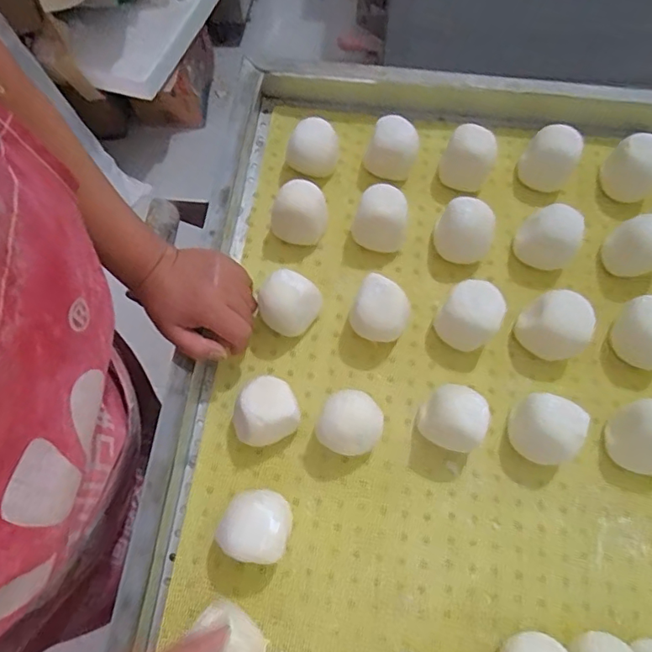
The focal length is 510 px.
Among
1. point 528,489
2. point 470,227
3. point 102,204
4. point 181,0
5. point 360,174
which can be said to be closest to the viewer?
point 102,204

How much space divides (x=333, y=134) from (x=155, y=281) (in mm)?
264

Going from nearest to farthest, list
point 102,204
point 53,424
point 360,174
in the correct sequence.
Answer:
point 53,424
point 102,204
point 360,174

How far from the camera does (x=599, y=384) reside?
20.00 inches

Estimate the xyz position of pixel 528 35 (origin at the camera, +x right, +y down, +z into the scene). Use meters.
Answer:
(0.415, -0.593, 1.033)

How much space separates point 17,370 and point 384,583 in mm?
351

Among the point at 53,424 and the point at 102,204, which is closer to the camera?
the point at 53,424

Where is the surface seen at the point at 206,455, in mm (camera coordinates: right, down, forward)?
(-115, 124, 484)

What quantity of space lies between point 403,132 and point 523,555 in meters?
0.443

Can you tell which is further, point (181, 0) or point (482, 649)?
point (181, 0)

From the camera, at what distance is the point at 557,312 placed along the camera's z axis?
47.6 centimetres

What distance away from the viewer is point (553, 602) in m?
0.436

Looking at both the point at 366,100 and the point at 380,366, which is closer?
the point at 380,366

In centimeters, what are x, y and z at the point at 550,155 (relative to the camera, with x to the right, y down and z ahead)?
(25.1, -19.1, 56.5)

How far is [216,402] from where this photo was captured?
0.500 metres

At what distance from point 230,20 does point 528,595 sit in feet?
6.166

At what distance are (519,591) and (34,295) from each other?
0.442 metres

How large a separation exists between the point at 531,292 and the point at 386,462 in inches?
9.55

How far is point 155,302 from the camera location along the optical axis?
44.9 centimetres

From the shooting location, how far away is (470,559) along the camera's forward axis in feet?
1.481

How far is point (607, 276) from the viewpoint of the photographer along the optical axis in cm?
54.6

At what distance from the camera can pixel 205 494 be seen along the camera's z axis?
46.7 centimetres

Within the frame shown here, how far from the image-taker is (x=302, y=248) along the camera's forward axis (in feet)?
1.828
